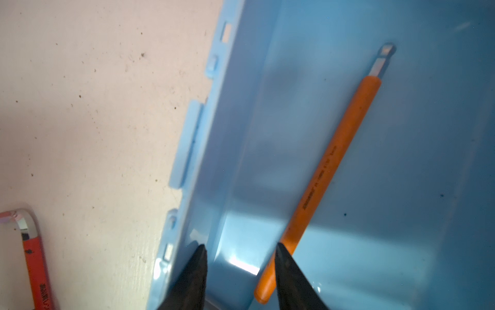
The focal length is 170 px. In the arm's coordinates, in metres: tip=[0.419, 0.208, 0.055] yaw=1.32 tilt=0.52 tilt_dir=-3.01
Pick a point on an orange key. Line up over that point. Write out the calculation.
Orange key: pixel (329, 161)
Where the gripper would land: (246, 225)
Offset right in the picture ≈ 0.057 m
Offset up in the picture ≈ 0.047 m
Picture right, in the arm's axes = (cos(yaw), sin(yaw)) = (cos(1.32), sin(1.32)) = (0.248, 0.969)
Picture up, in the arm's axes = (-sin(yaw), cos(yaw)) = (-0.969, 0.248)
Move = offset right * picture right + offset up * picture up = 0.057 * (0.248, 0.969) + 0.047 * (-0.969, 0.248) = (-0.031, 0.067) m
Goal = tip + move = (0.419, 0.208) + (-0.031, 0.067) = (0.388, 0.275) m
Length of the move = sqrt((-0.031)^2 + 0.067^2) = 0.074 m
Lined up before the move (within 0.02 m)? 0.074 >= 0.02, so no
